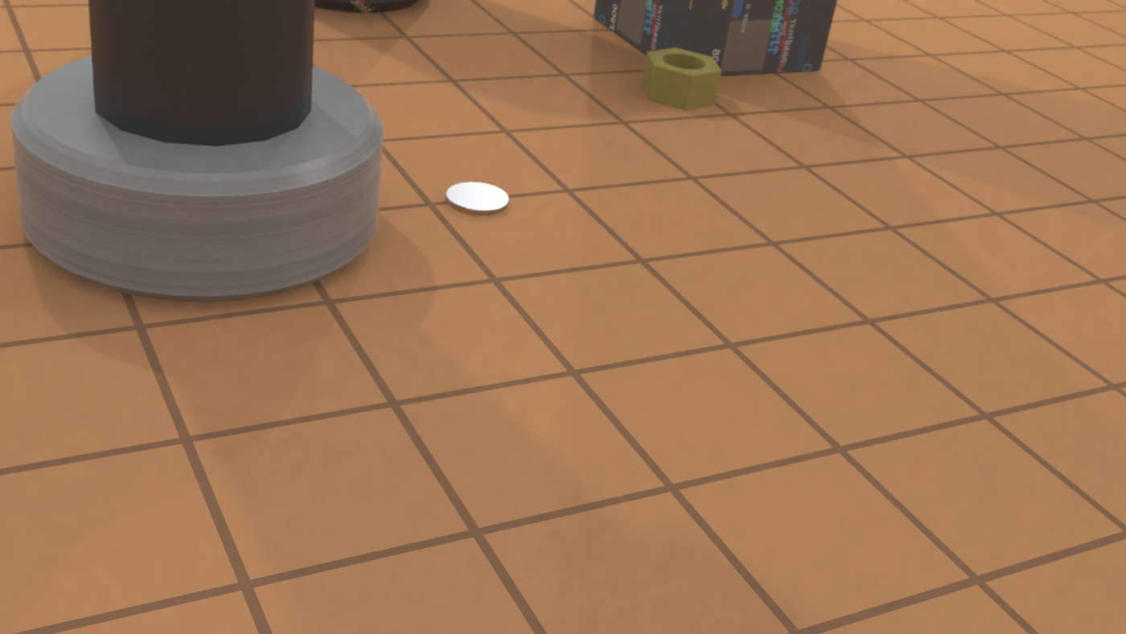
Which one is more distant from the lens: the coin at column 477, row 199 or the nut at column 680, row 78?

the nut

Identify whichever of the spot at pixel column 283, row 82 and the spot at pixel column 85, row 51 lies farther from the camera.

the spot at pixel column 85, row 51

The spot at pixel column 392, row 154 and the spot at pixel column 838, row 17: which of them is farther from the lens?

the spot at pixel column 838, row 17

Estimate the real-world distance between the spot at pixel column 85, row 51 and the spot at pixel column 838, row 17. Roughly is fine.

approximately 13 inches

